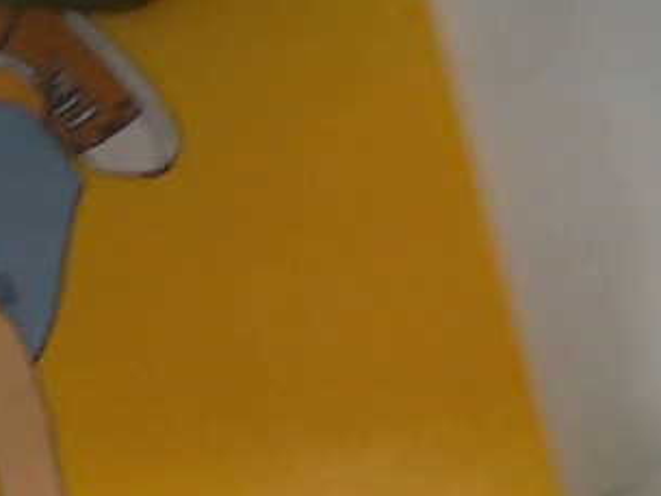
<question>camera to the surface at (555, 42) distance pls
Measure in m. Reply in plain English.</question>
<answer>Along the camera's viewing axis, the surface at (555, 42) is 0.082m out.</answer>
<question>camera to the surface at (148, 131) distance pls
Measure in m. Reply in plain English.</question>
<answer>Along the camera's viewing axis, the surface at (148, 131) is 0.087m out.</answer>
<question>camera to the surface at (79, 193) distance pls
Measure in m. Reply in plain English.</question>
<answer>Along the camera's viewing axis, the surface at (79, 193) is 0.089m out.</answer>
<question>camera to the surface at (204, 235) distance pls
Measure in m. Reply in plain English.</question>
<answer>Along the camera's viewing axis, the surface at (204, 235) is 0.088m out.</answer>
<question>camera to the surface at (603, 377) distance pls
Measure in m. Reply in plain English.</question>
<answer>Along the camera's viewing axis, the surface at (603, 377) is 0.087m out.</answer>
<question>camera to the surface at (553, 152) distance pls
Measure in m. Reply in plain English.</question>
<answer>Along the camera's viewing axis, the surface at (553, 152) is 0.084m out.</answer>
<question>So how far away from us is the surface at (96, 471) in this picture (m)? Reply in plain English.</question>
<answer>The depth of the surface at (96, 471) is 0.094m.</answer>
